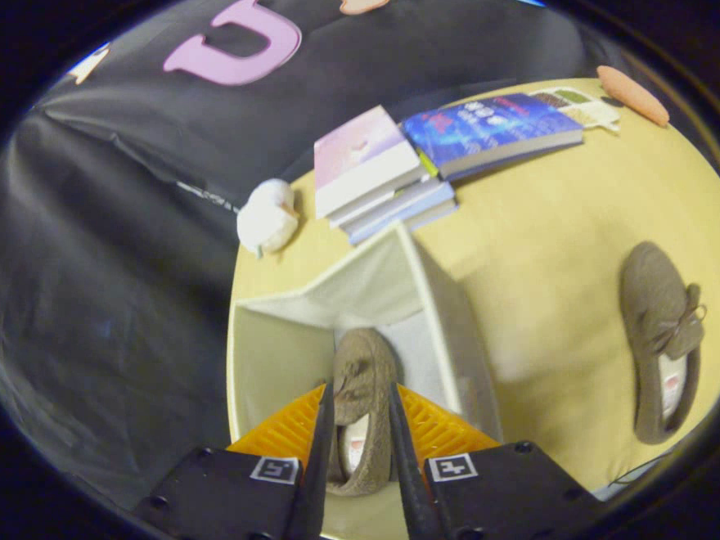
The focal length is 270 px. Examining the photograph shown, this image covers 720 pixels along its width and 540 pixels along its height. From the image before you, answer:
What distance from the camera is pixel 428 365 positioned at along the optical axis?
0.920 ft

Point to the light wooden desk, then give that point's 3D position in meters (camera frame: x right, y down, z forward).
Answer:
(555, 245), at (0.228, -0.037, 0.253)

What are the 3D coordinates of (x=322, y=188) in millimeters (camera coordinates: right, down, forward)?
(-55, -138, 377)

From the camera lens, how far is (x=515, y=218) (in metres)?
0.295

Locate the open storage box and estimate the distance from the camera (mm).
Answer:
(261,368), 236 mm

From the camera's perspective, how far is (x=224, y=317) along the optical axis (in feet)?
2.326

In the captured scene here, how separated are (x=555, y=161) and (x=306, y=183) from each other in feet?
1.742

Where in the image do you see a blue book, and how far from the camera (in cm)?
(490, 131), 29.9 cm

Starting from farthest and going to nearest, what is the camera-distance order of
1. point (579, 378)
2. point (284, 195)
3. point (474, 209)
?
1. point (284, 195)
2. point (474, 209)
3. point (579, 378)

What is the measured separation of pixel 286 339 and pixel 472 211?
30.0 centimetres

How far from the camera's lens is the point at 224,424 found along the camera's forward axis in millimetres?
549

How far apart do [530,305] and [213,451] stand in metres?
0.305

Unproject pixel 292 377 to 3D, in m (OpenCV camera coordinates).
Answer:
(-0.074, 0.132, 0.263)

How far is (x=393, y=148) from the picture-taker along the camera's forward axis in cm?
33.2

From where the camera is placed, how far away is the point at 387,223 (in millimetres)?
363

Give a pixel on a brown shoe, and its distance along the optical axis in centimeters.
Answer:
(359, 393), 24.3 centimeters

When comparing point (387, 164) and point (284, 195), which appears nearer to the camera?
point (387, 164)

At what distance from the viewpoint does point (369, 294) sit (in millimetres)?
236

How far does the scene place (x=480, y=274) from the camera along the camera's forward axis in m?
0.298

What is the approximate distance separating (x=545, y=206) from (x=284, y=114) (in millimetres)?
630

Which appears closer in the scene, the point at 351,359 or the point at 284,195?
the point at 351,359
